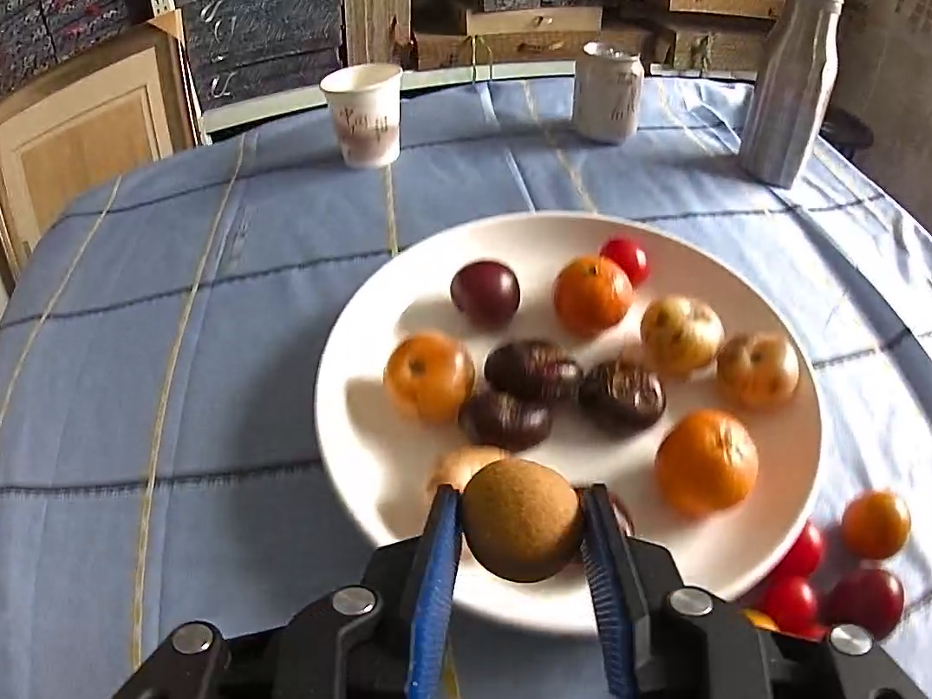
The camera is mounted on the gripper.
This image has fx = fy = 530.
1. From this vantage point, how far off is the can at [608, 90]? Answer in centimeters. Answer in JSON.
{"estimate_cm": 43.3}
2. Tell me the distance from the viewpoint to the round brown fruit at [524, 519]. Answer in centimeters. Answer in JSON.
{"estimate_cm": 10.7}
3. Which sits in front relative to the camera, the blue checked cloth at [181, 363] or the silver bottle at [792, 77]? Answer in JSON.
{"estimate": "blue checked cloth"}
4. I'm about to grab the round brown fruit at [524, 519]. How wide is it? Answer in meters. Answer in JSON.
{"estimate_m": 0.025}
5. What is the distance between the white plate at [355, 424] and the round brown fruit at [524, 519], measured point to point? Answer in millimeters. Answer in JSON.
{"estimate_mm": 157}
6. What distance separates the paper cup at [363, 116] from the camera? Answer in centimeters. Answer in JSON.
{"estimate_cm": 40.0}
